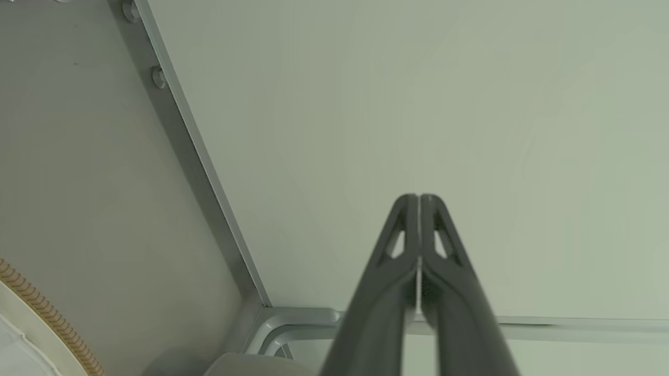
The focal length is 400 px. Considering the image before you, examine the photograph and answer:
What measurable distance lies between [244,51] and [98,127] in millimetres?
241

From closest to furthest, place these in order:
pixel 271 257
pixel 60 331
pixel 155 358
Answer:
pixel 60 331, pixel 155 358, pixel 271 257

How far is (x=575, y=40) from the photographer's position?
0.473 meters

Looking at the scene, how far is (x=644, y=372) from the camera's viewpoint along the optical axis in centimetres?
81.9

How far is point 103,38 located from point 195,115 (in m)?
0.164

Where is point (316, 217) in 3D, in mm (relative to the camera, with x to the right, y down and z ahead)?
(-31, 54, 780)

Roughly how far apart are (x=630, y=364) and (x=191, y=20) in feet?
3.702

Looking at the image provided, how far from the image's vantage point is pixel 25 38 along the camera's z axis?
0.539 metres

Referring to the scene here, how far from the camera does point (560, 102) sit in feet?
1.727

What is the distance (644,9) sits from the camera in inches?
16.73

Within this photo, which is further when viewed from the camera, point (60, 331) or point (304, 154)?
point (304, 154)

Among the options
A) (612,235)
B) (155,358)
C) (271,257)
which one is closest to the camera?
(612,235)

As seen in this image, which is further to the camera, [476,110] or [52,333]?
[476,110]

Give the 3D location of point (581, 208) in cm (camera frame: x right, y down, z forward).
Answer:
(42.2, 3.6, 61.9)

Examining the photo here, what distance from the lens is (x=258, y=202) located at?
31.12 inches

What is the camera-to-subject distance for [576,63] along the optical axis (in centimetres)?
48.8

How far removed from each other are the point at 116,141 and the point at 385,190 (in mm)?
432

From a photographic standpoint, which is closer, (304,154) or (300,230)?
(304,154)

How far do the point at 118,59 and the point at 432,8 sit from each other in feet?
1.605

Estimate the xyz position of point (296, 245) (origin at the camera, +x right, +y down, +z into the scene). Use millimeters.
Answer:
(-72, 116, 837)

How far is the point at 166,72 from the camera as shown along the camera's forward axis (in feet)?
2.208

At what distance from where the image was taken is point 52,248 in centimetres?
57.4

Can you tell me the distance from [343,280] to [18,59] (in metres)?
0.629
